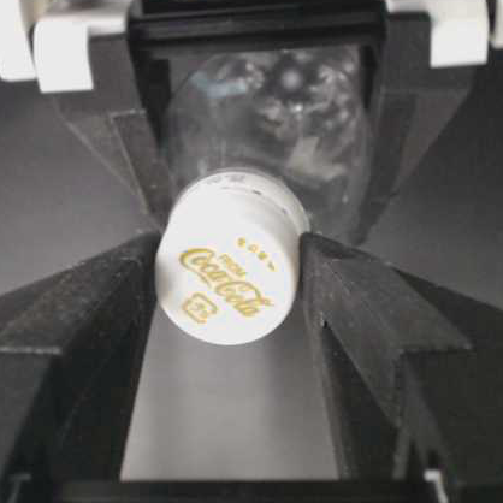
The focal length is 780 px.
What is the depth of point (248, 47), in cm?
22.0
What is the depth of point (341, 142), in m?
0.232
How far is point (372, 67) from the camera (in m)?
0.224
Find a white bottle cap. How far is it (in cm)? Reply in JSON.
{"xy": [228, 256], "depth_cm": 15.6}
